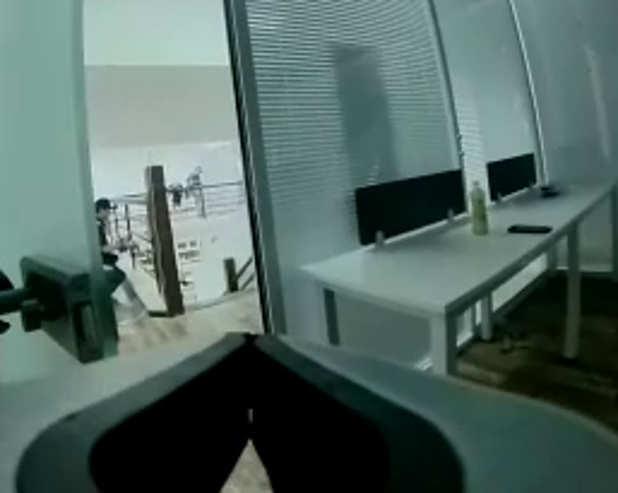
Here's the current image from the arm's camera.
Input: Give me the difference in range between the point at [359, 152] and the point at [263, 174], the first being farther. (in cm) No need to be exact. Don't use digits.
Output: twenty-five centimetres
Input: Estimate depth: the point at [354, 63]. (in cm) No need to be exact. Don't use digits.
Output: one hundred forty-two centimetres
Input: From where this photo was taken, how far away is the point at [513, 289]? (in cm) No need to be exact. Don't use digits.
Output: two hundred forty-seven centimetres
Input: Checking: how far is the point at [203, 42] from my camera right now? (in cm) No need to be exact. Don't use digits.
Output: two hundred seventy-one centimetres
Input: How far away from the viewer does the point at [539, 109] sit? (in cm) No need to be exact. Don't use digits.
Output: two hundred forty-six centimetres
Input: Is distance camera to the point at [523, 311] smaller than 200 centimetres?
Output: no
